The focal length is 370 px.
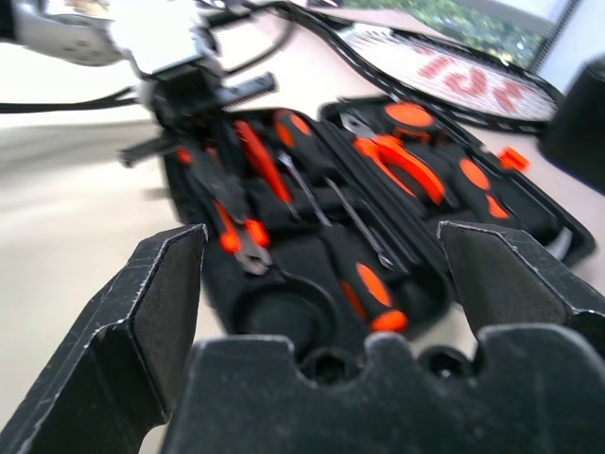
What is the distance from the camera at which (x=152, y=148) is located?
27.9 centimetres

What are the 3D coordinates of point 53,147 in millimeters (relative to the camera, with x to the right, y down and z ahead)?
(-204, -65, 311)

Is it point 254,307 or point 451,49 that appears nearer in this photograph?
point 254,307

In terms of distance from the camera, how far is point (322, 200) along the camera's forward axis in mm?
278

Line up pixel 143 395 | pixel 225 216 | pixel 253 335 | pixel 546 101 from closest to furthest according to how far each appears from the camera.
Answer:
1. pixel 143 395
2. pixel 253 335
3. pixel 225 216
4. pixel 546 101

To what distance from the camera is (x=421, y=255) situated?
0.250 m

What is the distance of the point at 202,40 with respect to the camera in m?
0.244

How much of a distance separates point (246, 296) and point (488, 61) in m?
0.594

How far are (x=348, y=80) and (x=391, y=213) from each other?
0.301 metres

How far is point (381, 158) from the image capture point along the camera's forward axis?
0.329 metres

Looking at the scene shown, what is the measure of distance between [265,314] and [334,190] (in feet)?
0.387

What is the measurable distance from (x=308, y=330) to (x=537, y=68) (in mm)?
762

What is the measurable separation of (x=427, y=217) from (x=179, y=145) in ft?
0.642

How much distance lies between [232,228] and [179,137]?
0.296 ft

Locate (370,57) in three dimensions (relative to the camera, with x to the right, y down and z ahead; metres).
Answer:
(0.110, -0.253, 0.563)

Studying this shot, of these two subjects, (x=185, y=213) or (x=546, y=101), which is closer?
(x=185, y=213)

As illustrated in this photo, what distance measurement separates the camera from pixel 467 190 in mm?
305

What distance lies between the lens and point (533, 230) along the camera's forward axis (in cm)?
29.4

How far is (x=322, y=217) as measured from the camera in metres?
0.268

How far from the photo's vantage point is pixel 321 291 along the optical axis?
0.223 m

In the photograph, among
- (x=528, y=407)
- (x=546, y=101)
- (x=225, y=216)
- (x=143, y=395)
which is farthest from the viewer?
(x=546, y=101)

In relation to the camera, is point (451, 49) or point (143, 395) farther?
point (451, 49)

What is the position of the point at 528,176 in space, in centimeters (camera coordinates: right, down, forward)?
(25.5, -5.3, 40.8)
